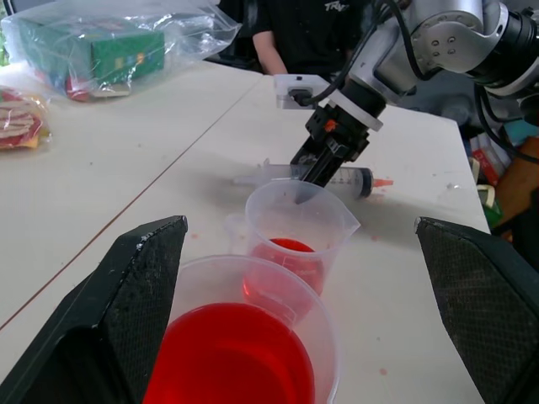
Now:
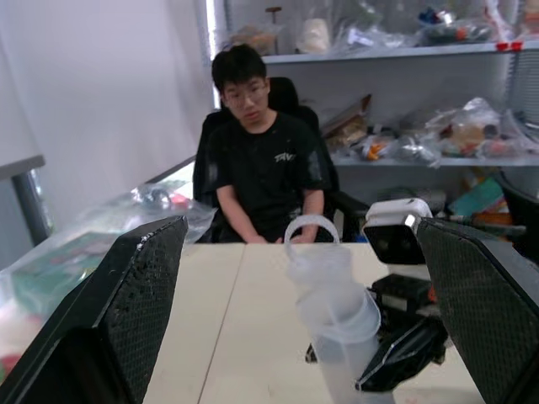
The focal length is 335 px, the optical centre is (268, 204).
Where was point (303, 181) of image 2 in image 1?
[352, 39]
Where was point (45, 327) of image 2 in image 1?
on the gripper
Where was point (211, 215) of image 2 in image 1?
[235, 30]
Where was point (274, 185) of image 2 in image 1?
[317, 38]
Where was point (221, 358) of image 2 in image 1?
[202, 146]
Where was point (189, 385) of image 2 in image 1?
[165, 156]
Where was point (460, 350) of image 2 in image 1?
on the gripper
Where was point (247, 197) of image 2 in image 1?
[286, 46]
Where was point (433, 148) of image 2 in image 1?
hidden
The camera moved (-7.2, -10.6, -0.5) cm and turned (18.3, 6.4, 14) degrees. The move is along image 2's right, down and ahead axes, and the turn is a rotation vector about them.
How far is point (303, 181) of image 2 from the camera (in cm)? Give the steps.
In image 1: (352, 39)
Lens distortion: small
Without the rotation = (352, 39) rotated by (-18.3, -6.4, -14) degrees = (282, 149)
Parallax in y = 149 - 181 = -32 px
Pixels from centre = 149 - 204 = -55 px
Depth = (focal length * move down - pixels from centre * move ahead) / parallax = (335 * (-10.6) - (-55) * (-0.5)) / (-32) = (-3551 - 27.5) / (-32) = -3578.5 / (-32) = 111.8 cm
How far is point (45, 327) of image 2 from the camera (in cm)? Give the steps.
In image 1: it moves with the camera, so can't triangulate
Depth: about 5.7 cm
